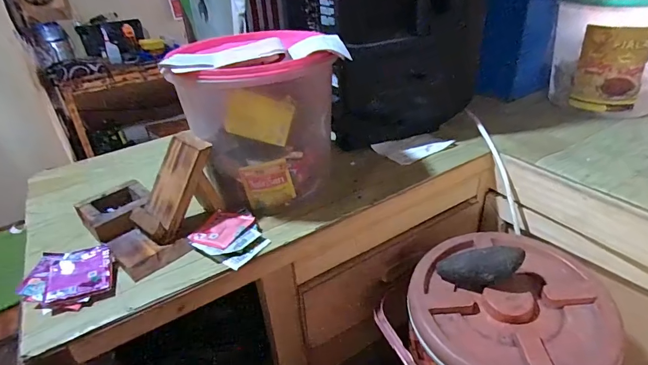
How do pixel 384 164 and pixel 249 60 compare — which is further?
pixel 384 164

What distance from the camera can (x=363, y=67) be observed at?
2.415 ft

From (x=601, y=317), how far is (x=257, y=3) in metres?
1.04

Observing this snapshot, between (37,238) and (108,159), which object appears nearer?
(37,238)

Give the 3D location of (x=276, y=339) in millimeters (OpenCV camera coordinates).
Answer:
(-78, 255, 644)

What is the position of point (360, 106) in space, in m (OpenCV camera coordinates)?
(0.072, -0.148, 0.776)

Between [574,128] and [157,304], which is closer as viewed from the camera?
[157,304]

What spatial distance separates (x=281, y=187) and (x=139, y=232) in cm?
21.9

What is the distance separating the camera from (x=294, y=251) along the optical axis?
23.33 inches

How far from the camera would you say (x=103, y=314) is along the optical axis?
490 mm

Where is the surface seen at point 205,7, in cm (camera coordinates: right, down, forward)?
(-38.4, -56.5, 127.8)

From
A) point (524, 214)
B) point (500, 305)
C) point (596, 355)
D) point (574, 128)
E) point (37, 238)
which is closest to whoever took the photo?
point (596, 355)

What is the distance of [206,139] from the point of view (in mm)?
594

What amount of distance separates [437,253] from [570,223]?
0.776 ft

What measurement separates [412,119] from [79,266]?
2.056 feet

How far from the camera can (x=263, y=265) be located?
56.9 centimetres

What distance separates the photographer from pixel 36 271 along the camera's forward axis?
53.7cm

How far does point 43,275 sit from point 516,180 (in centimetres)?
76.3

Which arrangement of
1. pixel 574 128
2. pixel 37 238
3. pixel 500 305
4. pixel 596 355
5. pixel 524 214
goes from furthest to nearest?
pixel 574 128
pixel 524 214
pixel 37 238
pixel 500 305
pixel 596 355

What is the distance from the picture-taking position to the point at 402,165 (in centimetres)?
73.5

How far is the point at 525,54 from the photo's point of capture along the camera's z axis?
891 mm

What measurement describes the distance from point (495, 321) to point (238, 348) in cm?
43.3

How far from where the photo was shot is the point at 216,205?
62.1 cm
